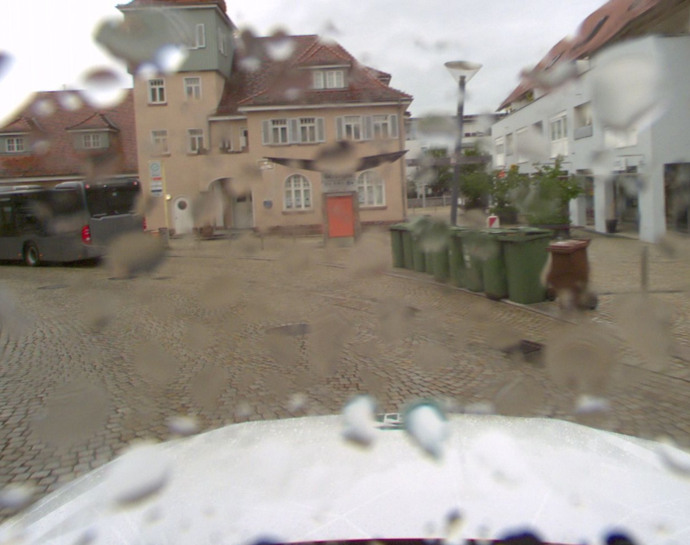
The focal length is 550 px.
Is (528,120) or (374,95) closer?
(374,95)

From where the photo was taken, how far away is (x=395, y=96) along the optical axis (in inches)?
1136

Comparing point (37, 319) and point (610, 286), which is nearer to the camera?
point (610, 286)

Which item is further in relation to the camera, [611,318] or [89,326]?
[89,326]

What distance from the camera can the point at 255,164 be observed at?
98.3 ft

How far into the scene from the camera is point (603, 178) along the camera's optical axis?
23328mm

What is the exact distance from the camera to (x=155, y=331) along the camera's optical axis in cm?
818

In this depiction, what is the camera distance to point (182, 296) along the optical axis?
40.4 feet

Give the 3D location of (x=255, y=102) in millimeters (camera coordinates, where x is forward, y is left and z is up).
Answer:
(29374, 4825, 9132)

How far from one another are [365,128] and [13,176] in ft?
70.7

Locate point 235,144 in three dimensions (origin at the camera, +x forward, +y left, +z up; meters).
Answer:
(32.77, 6.47, 7.64)

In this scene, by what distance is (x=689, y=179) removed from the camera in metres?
19.9

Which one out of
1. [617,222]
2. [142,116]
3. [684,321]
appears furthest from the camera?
[142,116]

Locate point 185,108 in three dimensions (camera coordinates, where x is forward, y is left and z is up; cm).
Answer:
(3253, 942, 970)

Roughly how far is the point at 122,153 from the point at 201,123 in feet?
21.0

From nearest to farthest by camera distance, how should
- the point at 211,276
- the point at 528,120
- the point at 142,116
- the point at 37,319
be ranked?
1. the point at 37,319
2. the point at 211,276
3. the point at 142,116
4. the point at 528,120

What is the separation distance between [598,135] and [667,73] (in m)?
5.49

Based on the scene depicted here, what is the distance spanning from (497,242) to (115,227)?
15850 millimetres

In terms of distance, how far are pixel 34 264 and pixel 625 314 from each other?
68.3ft

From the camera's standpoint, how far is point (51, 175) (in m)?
34.2

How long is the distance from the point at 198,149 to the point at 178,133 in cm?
146

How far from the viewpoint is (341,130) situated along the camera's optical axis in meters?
29.5

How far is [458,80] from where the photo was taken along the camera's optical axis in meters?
11.3
